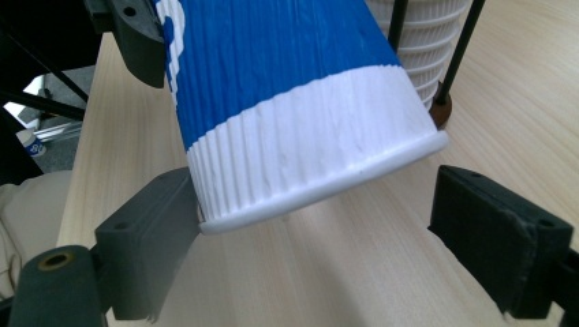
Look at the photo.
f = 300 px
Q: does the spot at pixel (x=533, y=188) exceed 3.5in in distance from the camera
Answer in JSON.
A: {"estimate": true}
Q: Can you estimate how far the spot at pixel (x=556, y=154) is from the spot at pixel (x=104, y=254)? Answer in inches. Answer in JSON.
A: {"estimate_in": 10.7}
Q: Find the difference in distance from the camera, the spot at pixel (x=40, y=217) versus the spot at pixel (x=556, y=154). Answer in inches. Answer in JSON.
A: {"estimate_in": 3.2}
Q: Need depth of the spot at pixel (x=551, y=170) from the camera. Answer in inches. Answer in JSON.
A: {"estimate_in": 7.9}
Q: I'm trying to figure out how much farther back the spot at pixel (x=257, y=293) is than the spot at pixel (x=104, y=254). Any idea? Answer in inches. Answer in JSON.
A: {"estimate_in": 4.1}
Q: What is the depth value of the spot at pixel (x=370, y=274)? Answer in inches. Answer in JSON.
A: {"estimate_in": 6.6}
